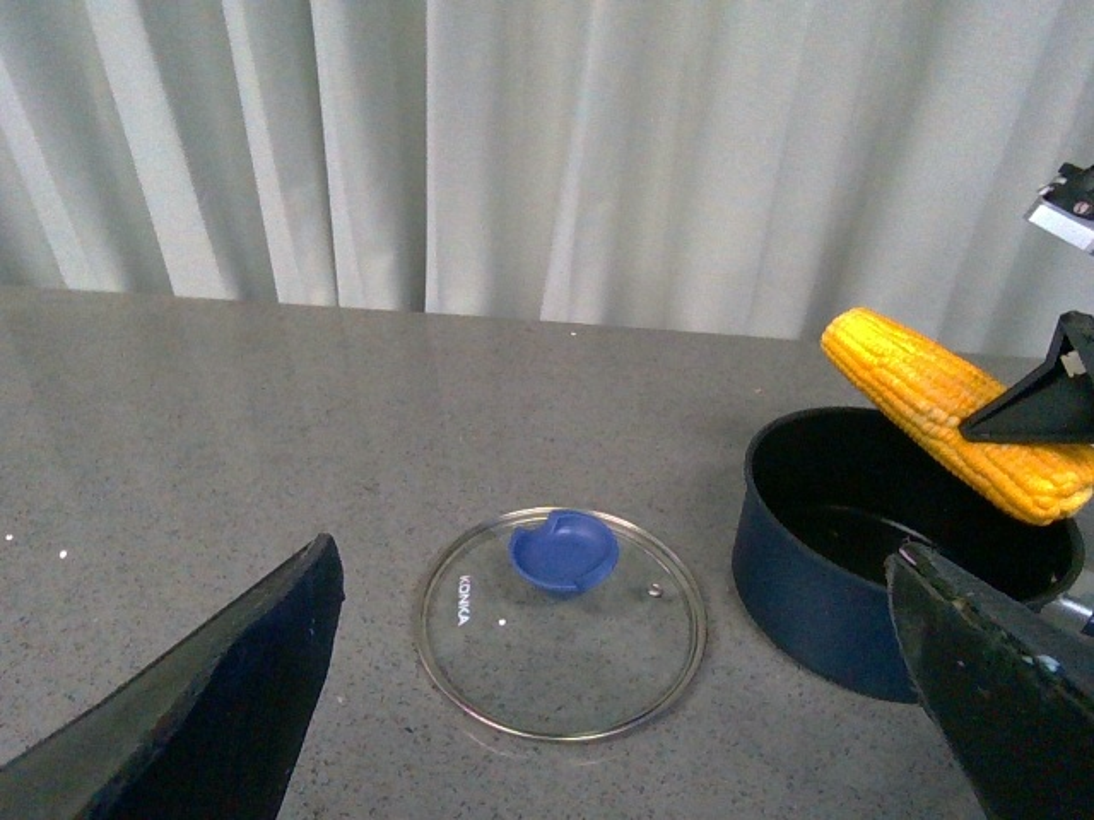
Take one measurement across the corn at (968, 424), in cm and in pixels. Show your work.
Physical span: about 15.4 cm
Opposite edges: (827, 326), (1083, 503)
Span in pixels = sqrt((1083 - 827)^2 + (503 - 326)^2) = 311 px
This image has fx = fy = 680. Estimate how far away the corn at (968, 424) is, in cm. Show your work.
Distance = focal length * physical span / span in pixels = 680 * 15.4 / 311 = 33.7 cm
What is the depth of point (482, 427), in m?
0.572
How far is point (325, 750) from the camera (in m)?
0.326
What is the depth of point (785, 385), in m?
0.641
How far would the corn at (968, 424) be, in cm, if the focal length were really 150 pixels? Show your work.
Distance = focal length * physical span / span in pixels = 150 * 15.4 / 311 = 7.4 cm
